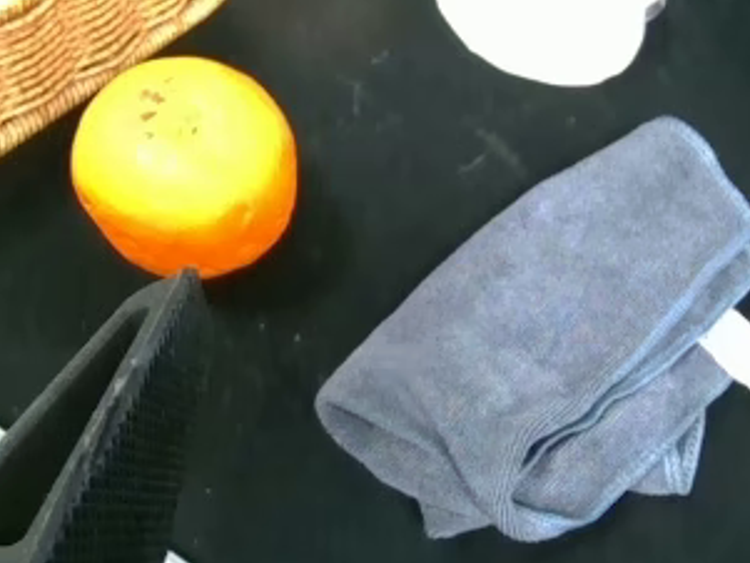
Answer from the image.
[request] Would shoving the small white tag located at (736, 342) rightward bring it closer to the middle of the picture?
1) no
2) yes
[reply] 1) no
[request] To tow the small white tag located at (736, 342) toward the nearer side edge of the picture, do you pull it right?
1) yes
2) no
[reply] 1) yes
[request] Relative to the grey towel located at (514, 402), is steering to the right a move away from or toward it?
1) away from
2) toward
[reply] 2) toward
